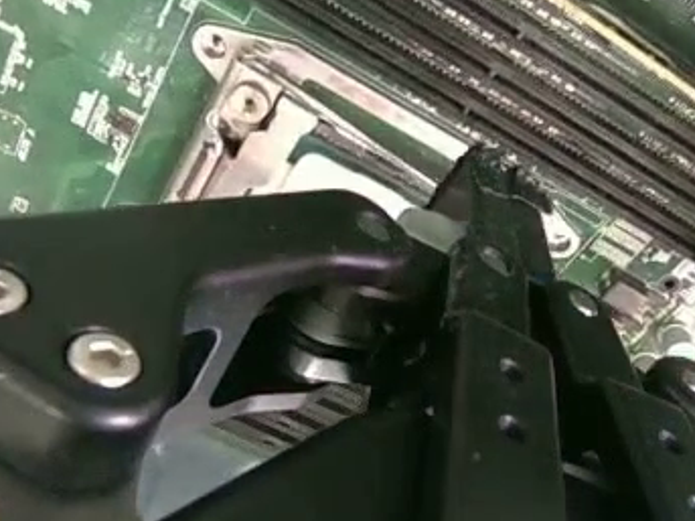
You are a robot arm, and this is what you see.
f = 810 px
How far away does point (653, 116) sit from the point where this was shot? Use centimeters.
16.9

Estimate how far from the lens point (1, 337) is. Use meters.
0.070

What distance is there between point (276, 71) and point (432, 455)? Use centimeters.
11.8

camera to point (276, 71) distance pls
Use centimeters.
17.7

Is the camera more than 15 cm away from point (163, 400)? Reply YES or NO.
NO.

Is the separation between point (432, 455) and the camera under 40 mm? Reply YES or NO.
NO.

